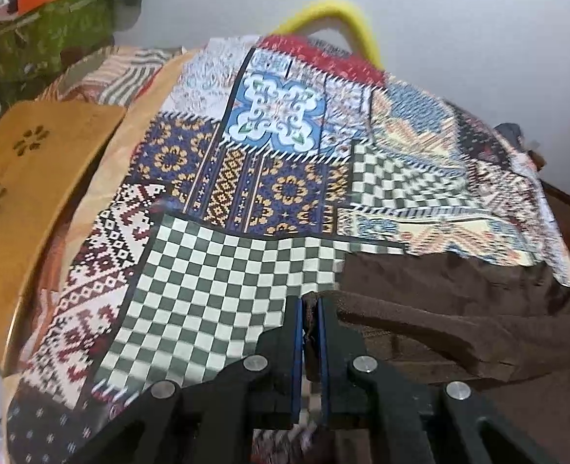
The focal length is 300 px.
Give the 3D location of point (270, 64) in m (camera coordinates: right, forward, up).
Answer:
(-0.028, 0.421, 0.263)

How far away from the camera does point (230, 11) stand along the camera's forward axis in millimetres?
979

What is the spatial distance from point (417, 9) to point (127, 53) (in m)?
1.05

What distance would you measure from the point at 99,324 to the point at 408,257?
300 mm

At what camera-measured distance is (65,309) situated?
0.725 ft

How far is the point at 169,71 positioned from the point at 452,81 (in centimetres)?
123.4

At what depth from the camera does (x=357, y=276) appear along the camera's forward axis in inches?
9.73

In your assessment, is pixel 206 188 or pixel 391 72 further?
pixel 391 72

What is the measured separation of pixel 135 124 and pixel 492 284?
19.36 inches

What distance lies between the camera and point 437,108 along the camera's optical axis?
0.48 metres

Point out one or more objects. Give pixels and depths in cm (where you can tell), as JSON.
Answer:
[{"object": "green bag", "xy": [47, 31]}, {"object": "patchwork bedspread", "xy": [232, 267], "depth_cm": 30.2}, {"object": "brown garment", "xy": [465, 334]}]

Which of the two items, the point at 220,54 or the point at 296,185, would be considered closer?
the point at 296,185

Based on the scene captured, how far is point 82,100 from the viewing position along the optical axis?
455 mm

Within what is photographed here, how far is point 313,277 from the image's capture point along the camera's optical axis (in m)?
0.28

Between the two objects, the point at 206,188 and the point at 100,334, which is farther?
the point at 206,188

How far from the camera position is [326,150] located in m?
0.39

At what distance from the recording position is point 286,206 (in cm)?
35.3

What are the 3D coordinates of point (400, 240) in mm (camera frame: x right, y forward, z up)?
(126, 311, -9)
